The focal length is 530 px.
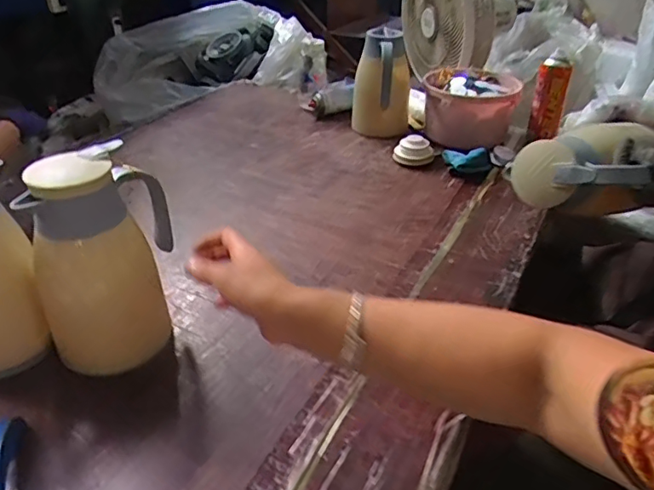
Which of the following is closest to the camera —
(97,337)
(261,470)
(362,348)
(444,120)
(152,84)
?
(362,348)

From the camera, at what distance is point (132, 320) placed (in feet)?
2.132

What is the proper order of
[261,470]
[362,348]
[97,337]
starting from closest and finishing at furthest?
[362,348] → [261,470] → [97,337]

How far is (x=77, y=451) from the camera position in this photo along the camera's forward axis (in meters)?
0.566

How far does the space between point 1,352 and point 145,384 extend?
17.2 centimetres

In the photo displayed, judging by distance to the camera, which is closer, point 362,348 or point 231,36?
point 362,348

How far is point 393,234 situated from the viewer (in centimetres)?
93.4

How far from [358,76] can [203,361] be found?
84.8cm

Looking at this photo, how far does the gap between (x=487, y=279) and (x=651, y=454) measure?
1.798ft

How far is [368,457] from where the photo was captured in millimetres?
557

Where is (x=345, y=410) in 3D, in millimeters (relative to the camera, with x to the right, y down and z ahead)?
(21, 190, 610)

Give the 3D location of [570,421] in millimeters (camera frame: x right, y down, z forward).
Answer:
(163, 118, 357)

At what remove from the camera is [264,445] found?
573mm

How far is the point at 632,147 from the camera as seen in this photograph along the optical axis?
2.232 feet

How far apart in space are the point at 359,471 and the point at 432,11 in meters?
1.244

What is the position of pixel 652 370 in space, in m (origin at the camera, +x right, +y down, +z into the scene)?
(0.187, 0.072, 0.306)

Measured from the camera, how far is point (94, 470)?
21.49 inches

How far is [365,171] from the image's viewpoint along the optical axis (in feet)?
3.621

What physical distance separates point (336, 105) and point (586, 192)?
2.603 ft

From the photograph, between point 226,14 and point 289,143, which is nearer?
point 289,143

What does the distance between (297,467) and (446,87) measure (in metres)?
0.984

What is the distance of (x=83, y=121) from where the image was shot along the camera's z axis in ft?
7.253

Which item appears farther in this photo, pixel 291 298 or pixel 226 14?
pixel 226 14
